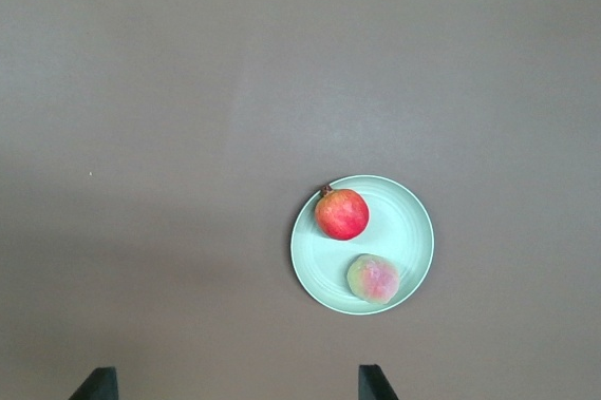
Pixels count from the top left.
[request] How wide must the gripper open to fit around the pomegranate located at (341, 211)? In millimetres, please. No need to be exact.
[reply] approximately 78 millimetres
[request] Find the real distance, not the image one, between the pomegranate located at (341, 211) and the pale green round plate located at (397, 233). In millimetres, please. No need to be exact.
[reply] approximately 127 millimetres
